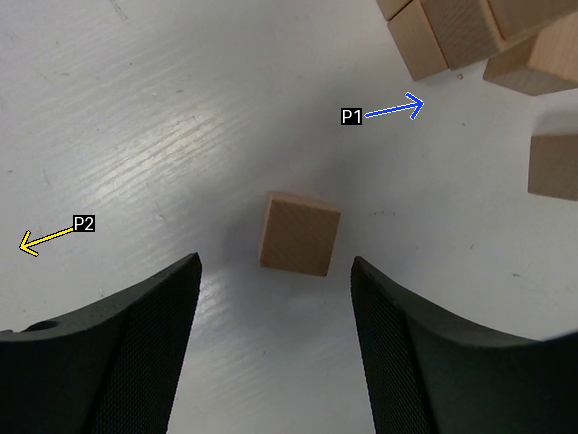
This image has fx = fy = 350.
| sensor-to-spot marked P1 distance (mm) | 172 |
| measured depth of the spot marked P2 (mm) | 167 |
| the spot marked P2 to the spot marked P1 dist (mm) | 205 |
